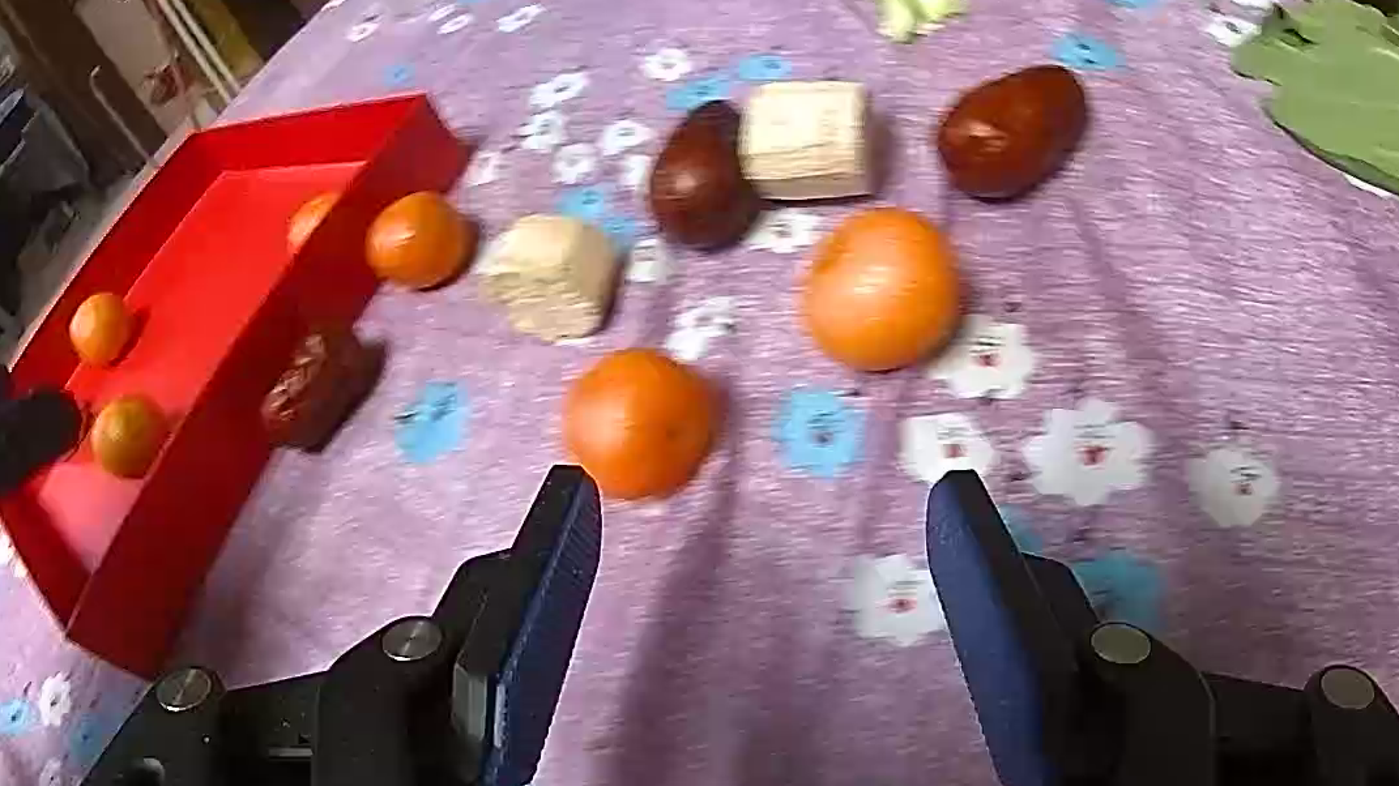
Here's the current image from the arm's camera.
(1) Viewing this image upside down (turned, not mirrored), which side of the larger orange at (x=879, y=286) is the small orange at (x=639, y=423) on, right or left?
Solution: right
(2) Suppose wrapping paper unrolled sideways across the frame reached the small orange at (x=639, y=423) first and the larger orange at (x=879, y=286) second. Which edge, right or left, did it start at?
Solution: left
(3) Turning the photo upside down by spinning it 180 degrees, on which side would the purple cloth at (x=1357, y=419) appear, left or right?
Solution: left
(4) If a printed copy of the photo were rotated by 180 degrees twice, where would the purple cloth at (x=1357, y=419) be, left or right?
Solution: right
